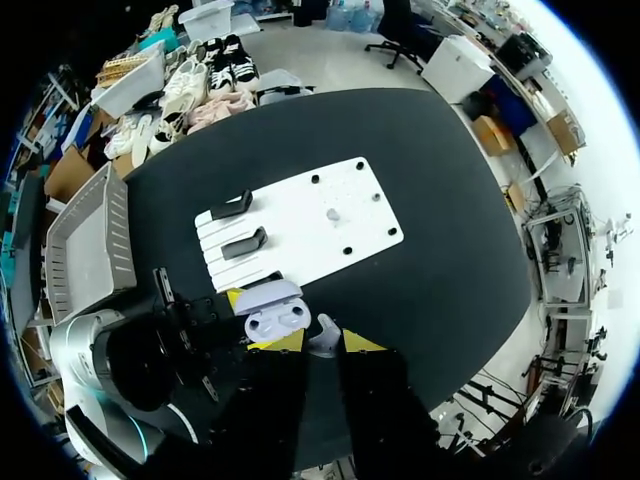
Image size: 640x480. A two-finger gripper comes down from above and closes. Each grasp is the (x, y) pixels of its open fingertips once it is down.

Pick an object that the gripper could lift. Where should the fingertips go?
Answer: [[242, 234], [252, 261]]

